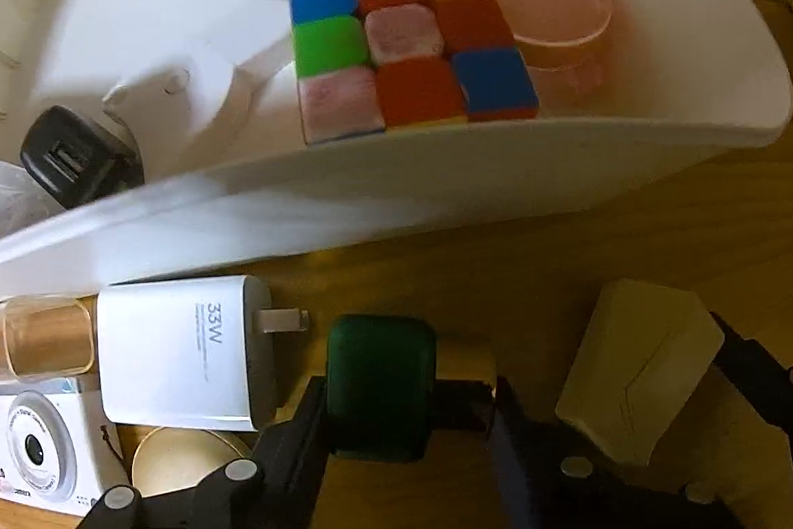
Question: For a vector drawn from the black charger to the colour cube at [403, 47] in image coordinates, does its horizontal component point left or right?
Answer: Right

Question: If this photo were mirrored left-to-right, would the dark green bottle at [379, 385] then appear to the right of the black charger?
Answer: No

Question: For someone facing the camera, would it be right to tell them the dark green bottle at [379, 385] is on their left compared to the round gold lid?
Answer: Yes

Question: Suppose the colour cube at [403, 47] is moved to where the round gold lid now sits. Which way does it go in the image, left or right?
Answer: Left

